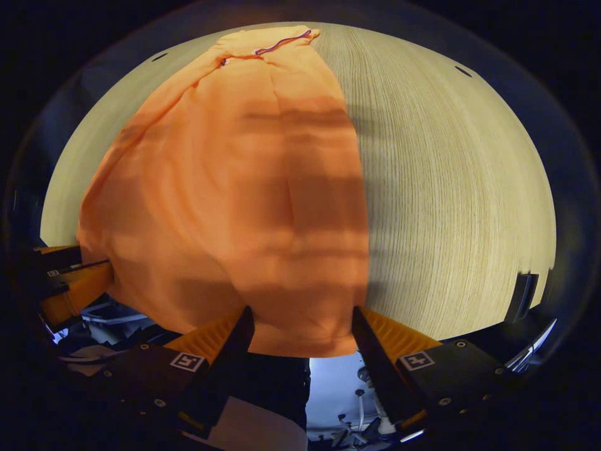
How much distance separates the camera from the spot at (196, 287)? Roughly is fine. 140 mm
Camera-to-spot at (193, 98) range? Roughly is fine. 154 mm
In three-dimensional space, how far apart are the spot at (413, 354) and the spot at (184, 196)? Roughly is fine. 193 mm
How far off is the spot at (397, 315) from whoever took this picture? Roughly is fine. 140 mm
